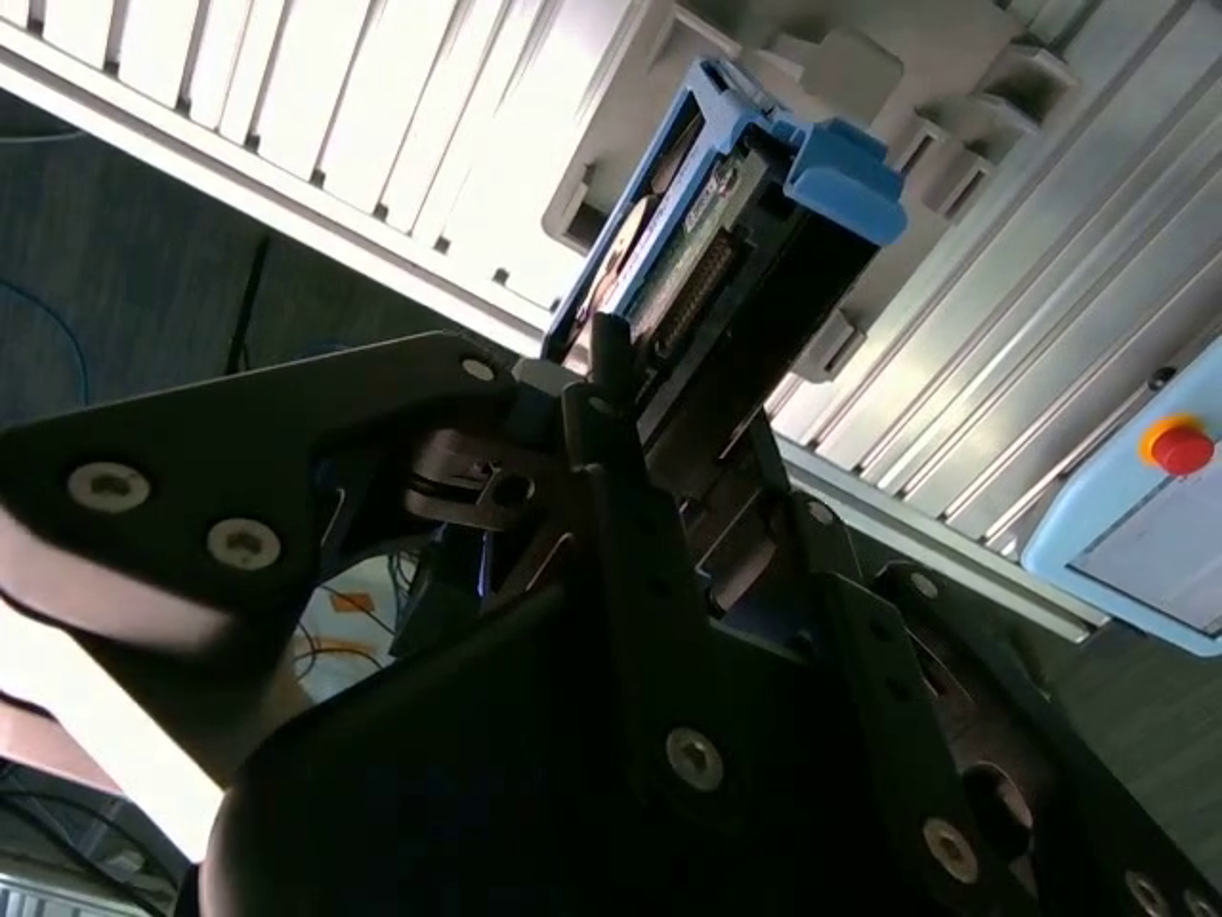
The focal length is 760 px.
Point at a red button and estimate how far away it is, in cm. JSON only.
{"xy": [1180, 449], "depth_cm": 44.7}
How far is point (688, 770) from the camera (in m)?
0.067
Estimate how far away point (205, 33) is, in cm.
40.2
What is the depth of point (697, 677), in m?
0.077
